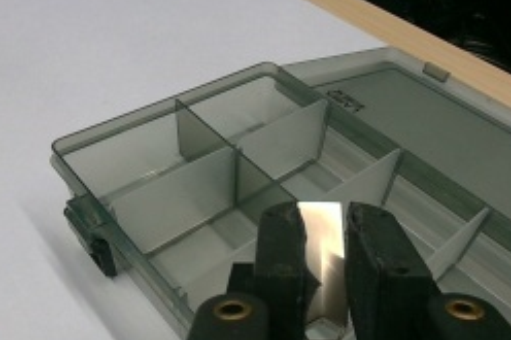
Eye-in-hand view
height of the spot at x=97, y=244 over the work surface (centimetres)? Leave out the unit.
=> 2.6
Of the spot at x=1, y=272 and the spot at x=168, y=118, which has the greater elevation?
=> spot at x=168, y=118
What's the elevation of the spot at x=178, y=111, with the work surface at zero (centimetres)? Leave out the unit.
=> 3.5
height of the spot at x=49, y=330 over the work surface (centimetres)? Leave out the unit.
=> 0.0
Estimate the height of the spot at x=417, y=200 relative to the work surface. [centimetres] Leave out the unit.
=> 1.9
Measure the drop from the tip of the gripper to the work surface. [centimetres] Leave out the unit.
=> 8.6
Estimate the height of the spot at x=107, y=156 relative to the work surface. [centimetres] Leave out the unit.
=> 2.7
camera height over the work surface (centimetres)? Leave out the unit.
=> 17.2
